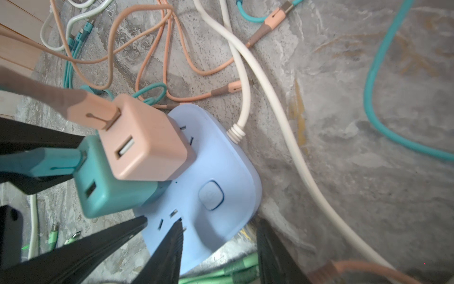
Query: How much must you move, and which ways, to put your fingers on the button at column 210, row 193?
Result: Left: 0.2 cm; up: 1.2 cm; forward: 1.5 cm.
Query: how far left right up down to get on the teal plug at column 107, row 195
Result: Left: 5.2 cm; up: 2.9 cm.
